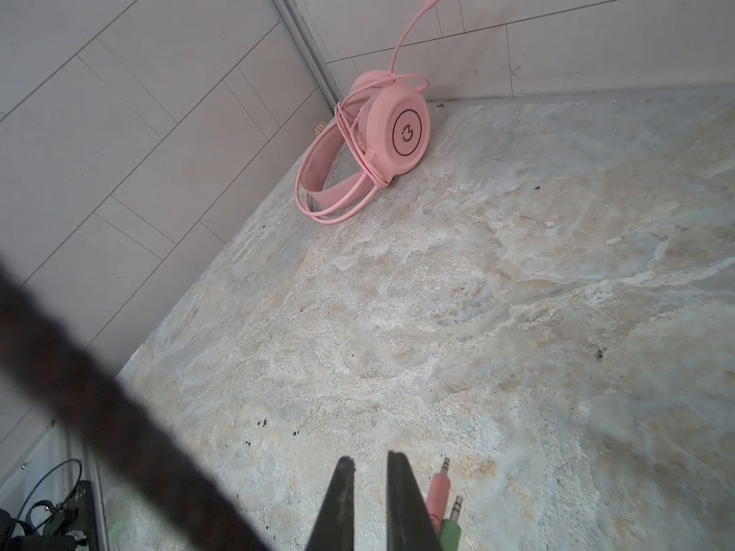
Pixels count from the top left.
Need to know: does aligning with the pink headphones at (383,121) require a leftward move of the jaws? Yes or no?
No.
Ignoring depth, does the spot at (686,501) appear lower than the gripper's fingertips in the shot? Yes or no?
Yes.
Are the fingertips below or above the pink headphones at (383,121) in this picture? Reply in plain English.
The fingertips appear below the pink headphones at (383,121) in the picture.
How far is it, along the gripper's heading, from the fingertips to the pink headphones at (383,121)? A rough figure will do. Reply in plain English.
That'd be 36 centimetres.
